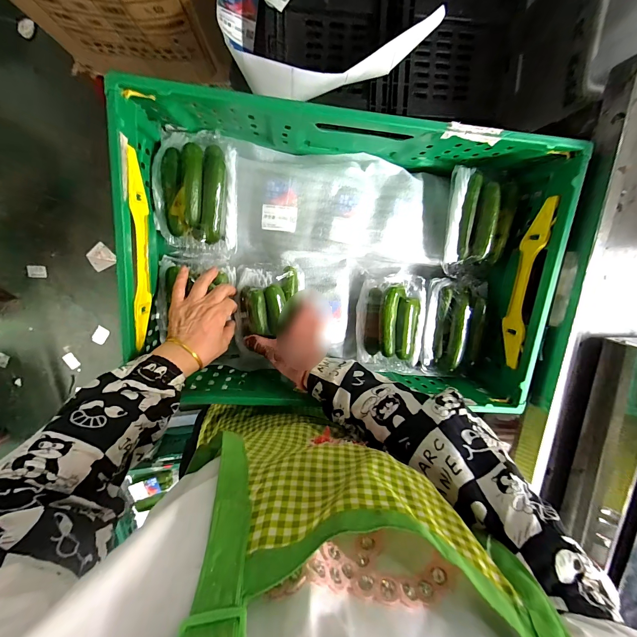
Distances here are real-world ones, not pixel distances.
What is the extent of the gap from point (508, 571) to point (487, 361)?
42.3 cm

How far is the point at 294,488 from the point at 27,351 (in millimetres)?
1536

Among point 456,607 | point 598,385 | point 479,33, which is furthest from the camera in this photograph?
point 479,33

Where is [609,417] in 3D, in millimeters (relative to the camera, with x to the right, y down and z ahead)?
(470, 160, 491)

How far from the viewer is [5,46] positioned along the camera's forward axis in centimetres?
102.1

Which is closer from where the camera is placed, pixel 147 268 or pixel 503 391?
pixel 147 268

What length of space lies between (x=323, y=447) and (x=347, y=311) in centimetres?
32.8

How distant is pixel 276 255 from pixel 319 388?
258mm

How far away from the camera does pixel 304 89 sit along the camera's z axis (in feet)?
1.504

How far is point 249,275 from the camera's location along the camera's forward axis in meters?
0.513

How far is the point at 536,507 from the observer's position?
238 millimetres

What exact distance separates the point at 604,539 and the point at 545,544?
0.455 metres

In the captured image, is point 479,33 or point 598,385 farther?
point 479,33

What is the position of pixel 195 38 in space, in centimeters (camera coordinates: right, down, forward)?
(-24.3, -55.3, 60.2)

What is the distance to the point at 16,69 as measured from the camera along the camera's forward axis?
1.052 m

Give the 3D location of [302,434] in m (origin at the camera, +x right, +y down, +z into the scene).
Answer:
(-0.019, 0.132, 0.346)

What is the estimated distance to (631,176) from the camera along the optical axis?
1.343 ft

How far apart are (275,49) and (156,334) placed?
1.630ft

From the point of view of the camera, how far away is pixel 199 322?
432 millimetres

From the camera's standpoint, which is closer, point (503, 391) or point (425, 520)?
point (425, 520)

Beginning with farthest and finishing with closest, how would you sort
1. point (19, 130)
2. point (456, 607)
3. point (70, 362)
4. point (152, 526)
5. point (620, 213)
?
point (70, 362) > point (19, 130) > point (620, 213) > point (152, 526) > point (456, 607)

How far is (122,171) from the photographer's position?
35.6 cm

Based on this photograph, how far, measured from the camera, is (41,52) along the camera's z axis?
105.3 centimetres
